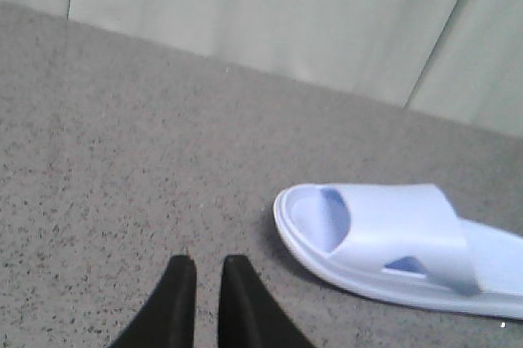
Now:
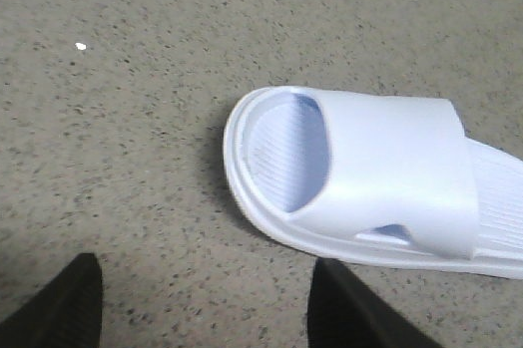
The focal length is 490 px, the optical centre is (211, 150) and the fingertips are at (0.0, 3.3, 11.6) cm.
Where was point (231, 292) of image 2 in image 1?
[295, 314]
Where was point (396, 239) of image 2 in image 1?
[416, 274]
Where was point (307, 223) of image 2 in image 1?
[343, 259]
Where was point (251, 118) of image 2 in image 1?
[291, 200]
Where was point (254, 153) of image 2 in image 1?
[296, 219]
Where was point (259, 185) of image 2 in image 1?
[304, 236]
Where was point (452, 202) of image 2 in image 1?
[448, 239]
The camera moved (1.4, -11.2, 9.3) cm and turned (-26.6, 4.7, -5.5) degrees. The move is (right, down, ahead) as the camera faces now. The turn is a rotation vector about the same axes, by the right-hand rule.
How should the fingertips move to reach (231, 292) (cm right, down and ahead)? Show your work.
Same point in image 1: (295, 314)
Lens distortion: small
With the camera's turn undone = (295, 314) rotated by (26.6, -4.7, 5.5) degrees = (246, 85)
Disparity in y = 85 - 292 = -207 px
Pixels from centre = 85 - 150 = -65 px
Depth = (focal length × move down - pixels from centre × move ahead) / disparity = (490 × (-11.2) - (-65) × 9.3) / (-207) = (-5488 - (-604.5)) / (-207) = -4883.5 / (-207) = 23.6 cm
Right of the camera = (x - centre x) × depth / focal length = (231 - 211) × 23.6 / 490 = 1.0 cm
Down from the camera = (y - centre y) × depth / focal length = (292 - 150) × 23.6 / 490 = 6.8 cm
Offset = (right, down, depth) - fingertips = (1.0, 6.8, 23.6) - (0.0, 3.3, 11.6) = (1.0, 3.5, 12.0) cm
Between the fingers? no
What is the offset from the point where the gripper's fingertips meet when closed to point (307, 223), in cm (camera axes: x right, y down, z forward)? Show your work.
Same point in image 1: (343, 259)
Lens distortion: small
With the camera's turn undone = (343, 259) rotated by (26.6, -4.7, 5.5) degrees = (300, 38)
Disparity in y = 38 - 223 = -185 px
Pixels from centre = 38 - 150 = -112 px
Depth = (focal length × move down - pixels from centre × move ahead) / disparity = (490 × (-11.2) - (-112) × 9.3) / (-185) = (-5488 - (-1041.6)) / (-185) = -4446.4 / (-185) = 24.0 cm
Right of the camera = (x - centre x) × depth / focal length = (307 - 211) × 24.0 / 490 = 4.7 cm
Down from the camera = (y - centre y) × depth / focal length = (223 - 150) × 24.0 / 490 = 3.6 cm
Offset = (right, down, depth) - fingertips = (4.7, 3.6, 24.0) - (0.0, 3.3, 11.6) = (4.7, 0.3, 12.4) cm
Between the fingers? no
